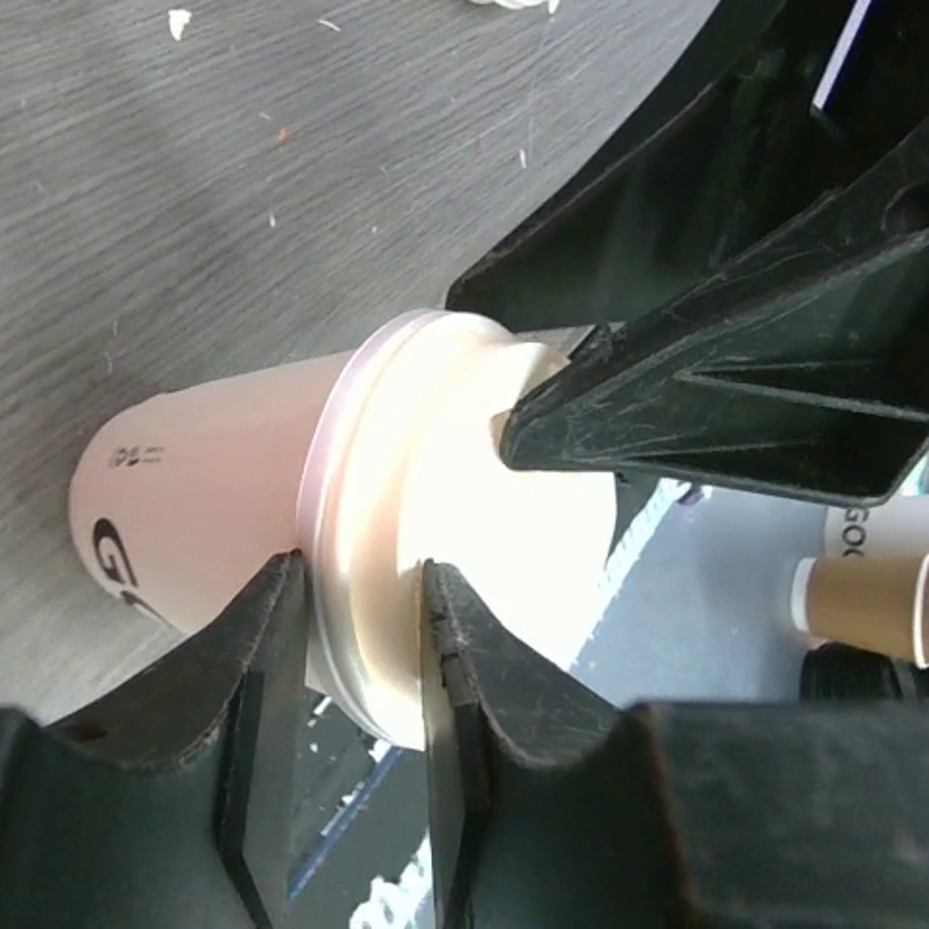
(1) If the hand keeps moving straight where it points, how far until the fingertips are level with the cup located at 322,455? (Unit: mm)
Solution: Still 9 millimetres.
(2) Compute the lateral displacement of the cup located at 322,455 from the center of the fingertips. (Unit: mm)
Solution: It's 6 millimetres left.
